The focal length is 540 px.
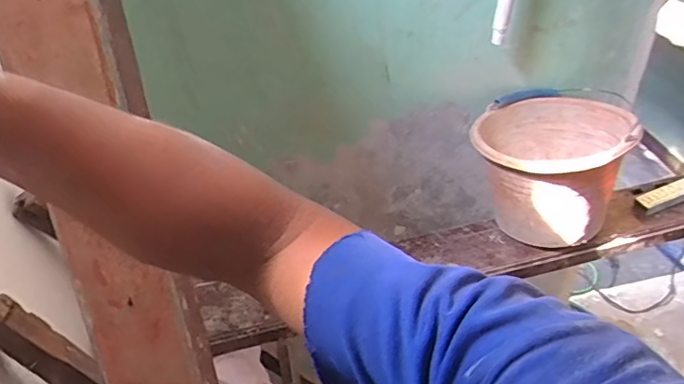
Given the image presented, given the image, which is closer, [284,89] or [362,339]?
[362,339]

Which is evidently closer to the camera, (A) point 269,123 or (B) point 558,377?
(B) point 558,377

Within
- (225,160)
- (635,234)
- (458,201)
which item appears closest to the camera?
(225,160)

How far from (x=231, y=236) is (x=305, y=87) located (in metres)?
0.691

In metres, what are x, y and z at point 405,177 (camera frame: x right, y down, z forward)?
(0.136, -0.031, 1.150)

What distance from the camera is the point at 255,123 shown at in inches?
40.17

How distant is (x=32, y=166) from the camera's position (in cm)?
26.5

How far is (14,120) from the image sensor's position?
244mm

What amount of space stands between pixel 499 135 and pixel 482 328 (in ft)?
2.681

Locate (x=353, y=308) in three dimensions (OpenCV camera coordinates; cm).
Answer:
(0.6, 6.4, 30.0)

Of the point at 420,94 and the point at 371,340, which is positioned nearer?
the point at 371,340

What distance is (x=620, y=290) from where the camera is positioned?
1.665m

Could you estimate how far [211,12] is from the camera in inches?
34.33

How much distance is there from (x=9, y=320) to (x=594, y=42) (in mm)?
1027

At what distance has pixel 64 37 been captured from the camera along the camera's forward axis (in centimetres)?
50.3

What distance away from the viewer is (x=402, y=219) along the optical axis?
1.236 metres

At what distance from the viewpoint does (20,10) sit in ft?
1.628

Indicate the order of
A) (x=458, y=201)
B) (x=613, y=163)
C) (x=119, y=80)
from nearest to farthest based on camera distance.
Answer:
(x=119, y=80) < (x=613, y=163) < (x=458, y=201)

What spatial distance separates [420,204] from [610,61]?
1.580 ft

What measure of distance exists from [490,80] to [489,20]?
14.6cm

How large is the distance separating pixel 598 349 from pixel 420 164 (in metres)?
0.893

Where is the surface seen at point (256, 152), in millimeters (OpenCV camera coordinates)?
(-167, -77, 1059)

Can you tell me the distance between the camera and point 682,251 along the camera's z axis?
5.673 ft
